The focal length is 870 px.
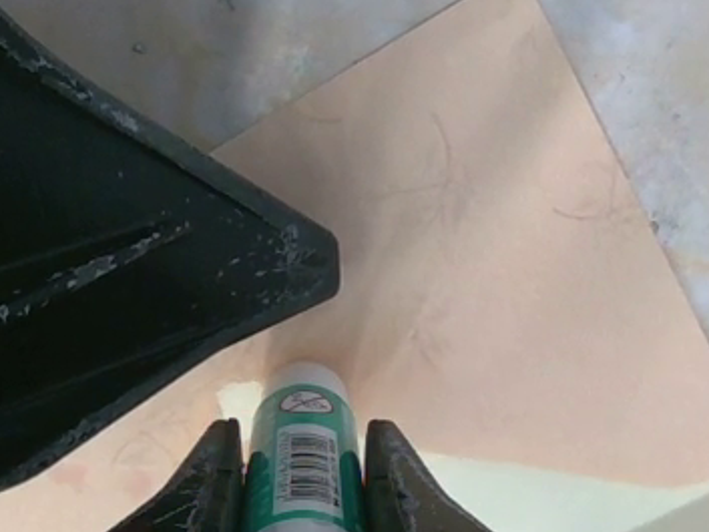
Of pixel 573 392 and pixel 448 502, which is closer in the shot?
pixel 448 502

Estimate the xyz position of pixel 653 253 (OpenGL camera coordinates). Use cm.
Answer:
(5.8, 0.2, -16.9)

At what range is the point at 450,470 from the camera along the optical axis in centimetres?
18.1

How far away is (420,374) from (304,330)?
25 mm

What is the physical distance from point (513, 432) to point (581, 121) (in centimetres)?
6.4

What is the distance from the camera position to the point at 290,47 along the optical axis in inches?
6.34

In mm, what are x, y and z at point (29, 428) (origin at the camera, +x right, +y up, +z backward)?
(-46, -23, -121)

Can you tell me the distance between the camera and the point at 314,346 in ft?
0.572

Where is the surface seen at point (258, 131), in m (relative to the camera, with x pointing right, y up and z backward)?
(-0.018, 0.025, -0.165)

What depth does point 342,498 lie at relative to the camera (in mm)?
119

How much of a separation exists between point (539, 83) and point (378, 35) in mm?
31

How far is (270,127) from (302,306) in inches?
1.37

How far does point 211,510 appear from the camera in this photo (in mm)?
100

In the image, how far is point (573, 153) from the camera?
6.49 inches

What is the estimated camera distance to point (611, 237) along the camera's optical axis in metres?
0.169

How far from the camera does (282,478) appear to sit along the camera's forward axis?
0.121 meters

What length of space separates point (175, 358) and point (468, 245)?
62 millimetres

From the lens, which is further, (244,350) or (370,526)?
(244,350)

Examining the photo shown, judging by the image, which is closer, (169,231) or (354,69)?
(169,231)

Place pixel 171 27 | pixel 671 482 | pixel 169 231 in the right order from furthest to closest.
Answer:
pixel 671 482 > pixel 171 27 > pixel 169 231

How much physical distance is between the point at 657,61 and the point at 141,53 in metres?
0.094

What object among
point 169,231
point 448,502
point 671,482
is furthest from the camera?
point 671,482

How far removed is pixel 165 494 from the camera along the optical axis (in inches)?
4.10
